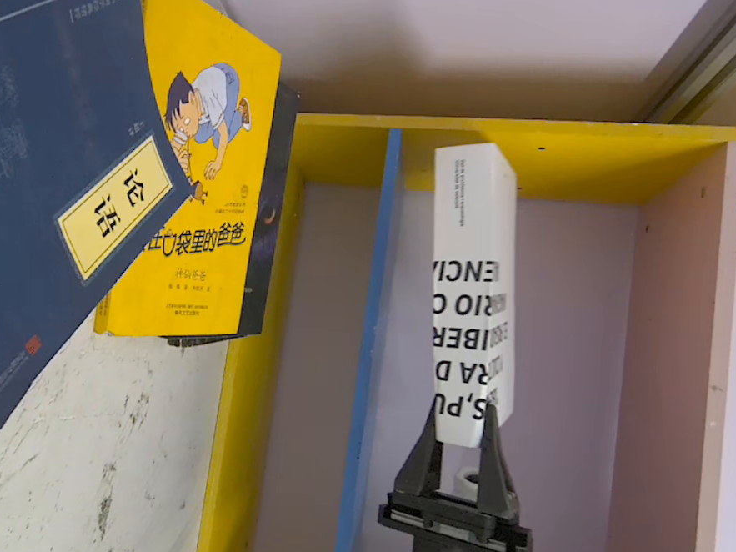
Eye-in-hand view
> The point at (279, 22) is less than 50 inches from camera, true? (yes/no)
yes
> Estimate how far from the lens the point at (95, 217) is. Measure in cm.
24.2 centimeters
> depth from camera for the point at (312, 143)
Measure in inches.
26.0 inches
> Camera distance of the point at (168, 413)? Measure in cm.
43.9 centimeters
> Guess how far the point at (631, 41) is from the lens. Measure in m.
0.573 meters
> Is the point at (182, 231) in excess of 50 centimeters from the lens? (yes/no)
no
